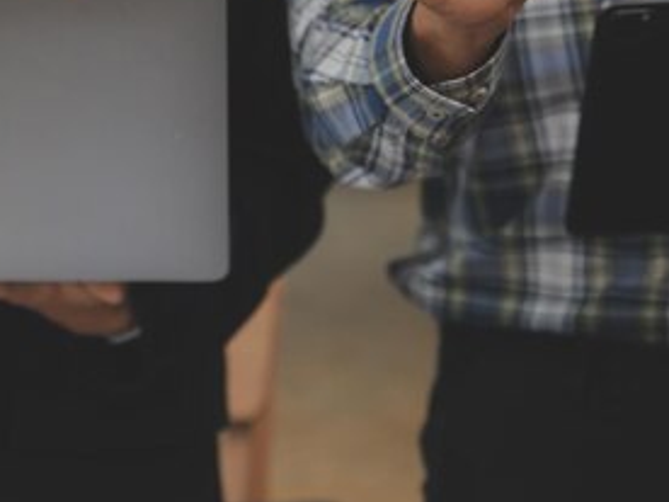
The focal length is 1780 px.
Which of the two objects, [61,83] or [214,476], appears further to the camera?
[214,476]

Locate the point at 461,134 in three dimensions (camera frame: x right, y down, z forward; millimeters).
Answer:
(90, -82, 1257)

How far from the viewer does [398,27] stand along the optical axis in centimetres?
121

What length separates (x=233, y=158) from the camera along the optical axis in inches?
56.8

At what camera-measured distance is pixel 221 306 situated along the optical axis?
1409mm

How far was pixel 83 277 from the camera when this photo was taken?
1.19 meters

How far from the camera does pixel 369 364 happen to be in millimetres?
4518

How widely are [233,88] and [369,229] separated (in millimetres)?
4885

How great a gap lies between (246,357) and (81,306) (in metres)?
0.65

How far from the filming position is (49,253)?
1.17 m

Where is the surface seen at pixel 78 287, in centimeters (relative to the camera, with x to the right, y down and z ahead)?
(-18, 3, 127)

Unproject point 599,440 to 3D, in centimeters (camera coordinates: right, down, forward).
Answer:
(20, 14, 136)

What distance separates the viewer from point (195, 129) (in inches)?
44.6

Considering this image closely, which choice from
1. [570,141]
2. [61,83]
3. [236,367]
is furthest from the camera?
[236,367]

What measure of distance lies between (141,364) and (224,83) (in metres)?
0.34

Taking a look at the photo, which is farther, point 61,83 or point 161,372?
point 161,372

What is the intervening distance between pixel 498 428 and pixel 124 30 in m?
0.47

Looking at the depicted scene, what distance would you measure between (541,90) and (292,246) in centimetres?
25

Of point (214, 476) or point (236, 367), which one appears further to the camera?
point (236, 367)

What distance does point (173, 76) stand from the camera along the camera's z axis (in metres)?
1.10

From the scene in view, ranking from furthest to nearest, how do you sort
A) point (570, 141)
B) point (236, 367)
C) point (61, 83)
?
point (236, 367) > point (570, 141) > point (61, 83)

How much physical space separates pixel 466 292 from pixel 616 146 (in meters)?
0.21

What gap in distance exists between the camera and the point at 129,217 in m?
1.16
